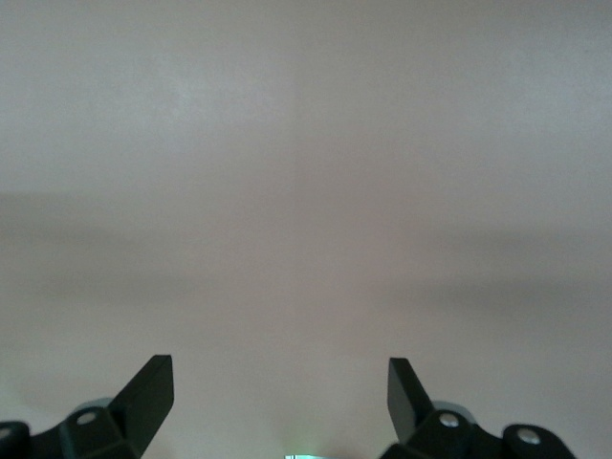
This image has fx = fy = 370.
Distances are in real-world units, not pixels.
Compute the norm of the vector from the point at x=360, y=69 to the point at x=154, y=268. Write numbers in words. Forty-five centimetres.
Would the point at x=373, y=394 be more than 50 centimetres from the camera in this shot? Yes.
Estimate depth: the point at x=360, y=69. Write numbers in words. Fifty-one centimetres.
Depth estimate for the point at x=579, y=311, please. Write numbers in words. Fifty-six centimetres.
